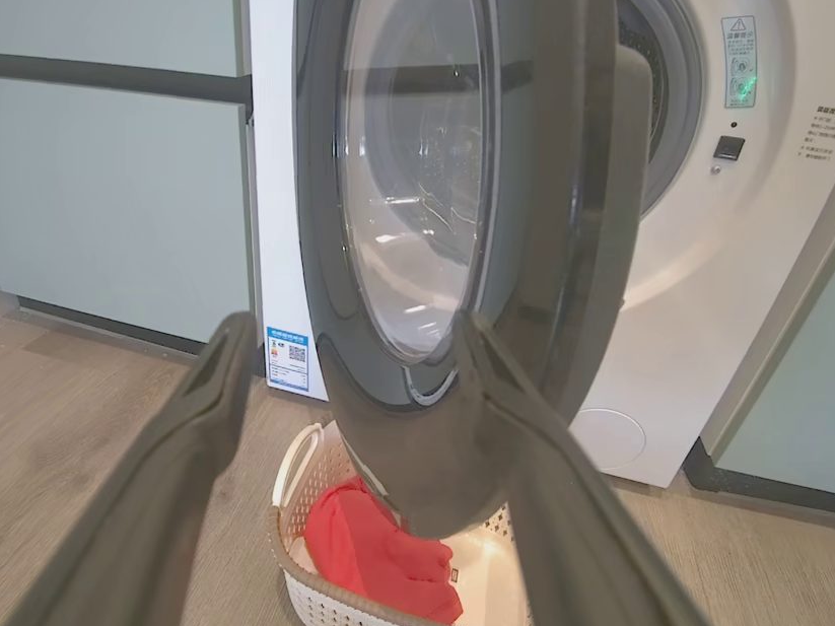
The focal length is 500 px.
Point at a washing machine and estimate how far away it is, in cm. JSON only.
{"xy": [765, 0], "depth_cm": 40.5}
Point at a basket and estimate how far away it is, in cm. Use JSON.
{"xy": [346, 617], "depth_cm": 43.9}
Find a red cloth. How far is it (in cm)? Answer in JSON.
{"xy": [383, 563], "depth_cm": 47.7}
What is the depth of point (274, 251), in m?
0.680
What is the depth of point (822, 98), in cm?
41.6
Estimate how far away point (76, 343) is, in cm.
93.7
